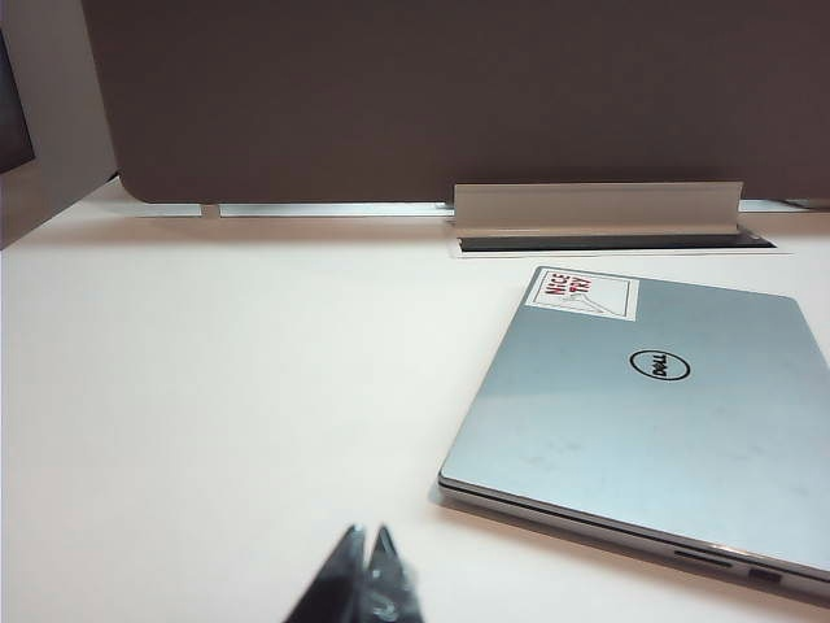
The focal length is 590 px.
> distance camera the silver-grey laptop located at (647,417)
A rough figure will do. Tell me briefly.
369 mm from the camera.
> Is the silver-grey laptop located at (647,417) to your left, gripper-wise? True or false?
False.
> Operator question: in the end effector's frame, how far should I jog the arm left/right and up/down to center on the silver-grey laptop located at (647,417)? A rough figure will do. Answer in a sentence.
Move the gripper 146 mm to the right and 157 mm down.
